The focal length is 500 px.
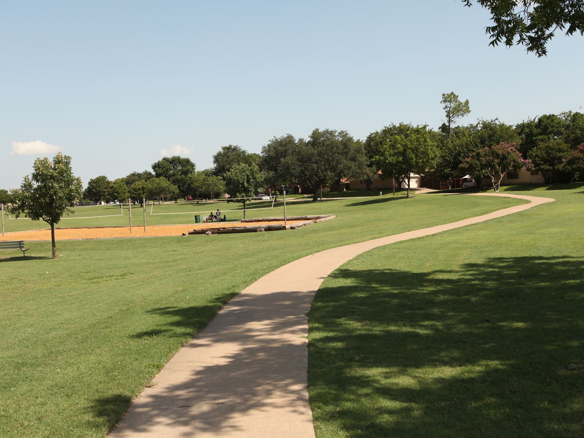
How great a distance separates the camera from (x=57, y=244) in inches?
1178

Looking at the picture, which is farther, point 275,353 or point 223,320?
point 223,320

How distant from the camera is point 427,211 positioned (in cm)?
3834

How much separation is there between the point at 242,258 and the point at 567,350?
42.8 ft

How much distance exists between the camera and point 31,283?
1585 cm

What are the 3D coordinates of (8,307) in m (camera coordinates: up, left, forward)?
(-2.13, 6.84, 11.87)

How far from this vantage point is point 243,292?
36.1ft

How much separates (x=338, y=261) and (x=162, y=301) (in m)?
5.61

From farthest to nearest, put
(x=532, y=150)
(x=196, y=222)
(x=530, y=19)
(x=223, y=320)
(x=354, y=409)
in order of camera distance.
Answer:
1. (x=532, y=150)
2. (x=196, y=222)
3. (x=530, y=19)
4. (x=223, y=320)
5. (x=354, y=409)

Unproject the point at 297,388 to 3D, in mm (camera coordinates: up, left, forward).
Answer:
(-1867, -61, 5487)

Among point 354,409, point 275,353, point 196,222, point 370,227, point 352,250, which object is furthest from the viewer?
point 196,222

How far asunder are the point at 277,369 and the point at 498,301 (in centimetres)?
448

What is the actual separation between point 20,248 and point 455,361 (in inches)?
968

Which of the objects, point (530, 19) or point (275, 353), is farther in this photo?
point (530, 19)

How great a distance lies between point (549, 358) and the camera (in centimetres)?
585

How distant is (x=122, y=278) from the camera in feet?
51.7

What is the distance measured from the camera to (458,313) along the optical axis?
8.02 m

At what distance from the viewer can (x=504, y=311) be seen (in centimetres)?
796

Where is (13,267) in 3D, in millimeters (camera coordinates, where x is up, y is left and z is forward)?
(-2034, 11574, 20457)

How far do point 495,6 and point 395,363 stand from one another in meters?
8.64

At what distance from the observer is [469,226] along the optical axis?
22.1 metres

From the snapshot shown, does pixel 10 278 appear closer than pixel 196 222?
Yes

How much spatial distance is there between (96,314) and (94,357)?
3.18 meters
